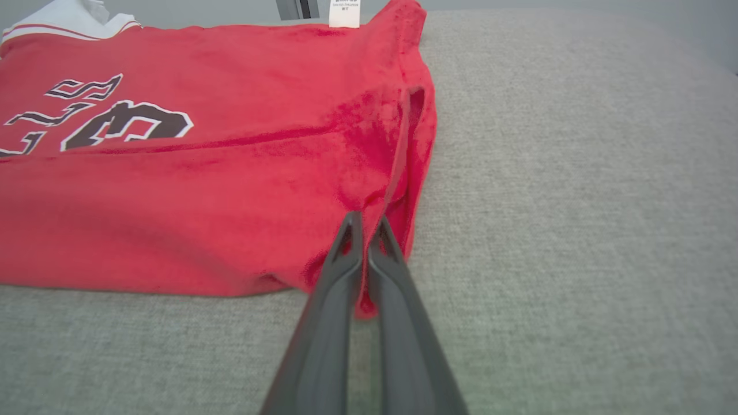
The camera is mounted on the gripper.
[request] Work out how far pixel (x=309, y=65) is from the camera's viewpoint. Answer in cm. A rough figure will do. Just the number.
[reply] 19
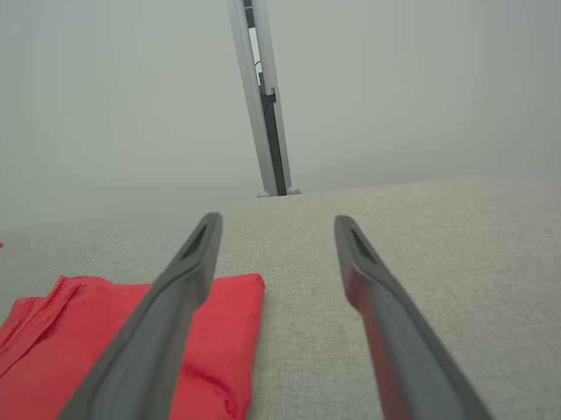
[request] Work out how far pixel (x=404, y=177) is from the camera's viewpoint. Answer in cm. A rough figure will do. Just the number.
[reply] 74
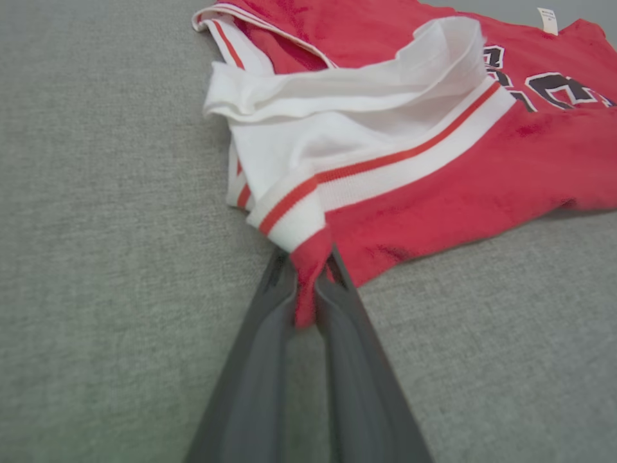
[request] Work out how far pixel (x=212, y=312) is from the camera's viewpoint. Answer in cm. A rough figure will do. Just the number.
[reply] 9
